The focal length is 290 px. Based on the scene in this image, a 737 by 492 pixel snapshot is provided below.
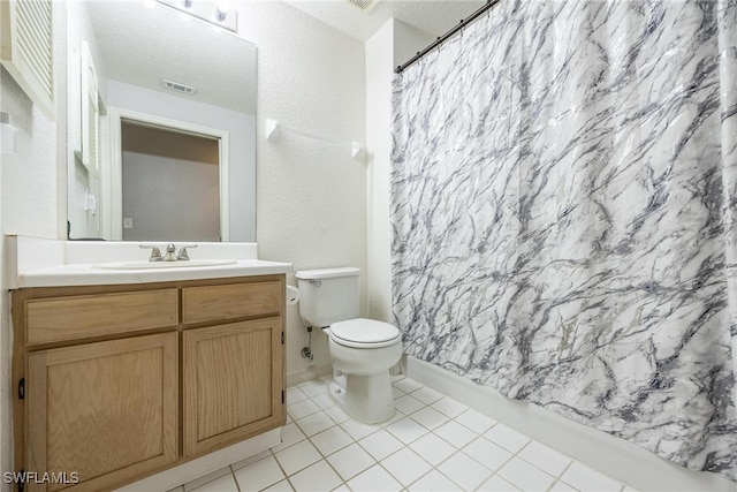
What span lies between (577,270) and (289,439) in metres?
1.51

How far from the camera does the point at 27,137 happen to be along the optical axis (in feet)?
3.10

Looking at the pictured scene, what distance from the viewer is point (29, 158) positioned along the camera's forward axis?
956mm

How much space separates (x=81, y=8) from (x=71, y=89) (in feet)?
1.32

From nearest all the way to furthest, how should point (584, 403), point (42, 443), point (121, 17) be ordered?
point (42, 443) → point (584, 403) → point (121, 17)

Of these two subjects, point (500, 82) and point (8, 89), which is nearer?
point (8, 89)

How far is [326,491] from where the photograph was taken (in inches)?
42.7

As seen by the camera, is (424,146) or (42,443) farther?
(424,146)

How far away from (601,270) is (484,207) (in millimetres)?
583

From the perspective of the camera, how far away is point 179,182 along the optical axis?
1.53 m

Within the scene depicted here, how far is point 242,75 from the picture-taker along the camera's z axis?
68.4 inches

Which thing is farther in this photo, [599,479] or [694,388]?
[599,479]

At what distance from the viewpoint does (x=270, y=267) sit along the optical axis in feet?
4.08

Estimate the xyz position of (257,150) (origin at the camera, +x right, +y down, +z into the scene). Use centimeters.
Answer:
(-69, -59, 178)

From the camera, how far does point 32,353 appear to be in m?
0.82

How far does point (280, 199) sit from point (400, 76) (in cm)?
121

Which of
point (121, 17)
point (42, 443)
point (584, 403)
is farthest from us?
point (121, 17)

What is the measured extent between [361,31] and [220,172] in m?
1.48

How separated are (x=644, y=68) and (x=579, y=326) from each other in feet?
3.26

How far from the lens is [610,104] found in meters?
1.12

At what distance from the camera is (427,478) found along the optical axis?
3.76ft

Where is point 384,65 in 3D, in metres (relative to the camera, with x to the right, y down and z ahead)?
(0.11, -1.32, 2.11)

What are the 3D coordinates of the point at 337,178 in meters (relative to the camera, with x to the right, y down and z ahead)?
(-0.22, -0.50, 2.11)
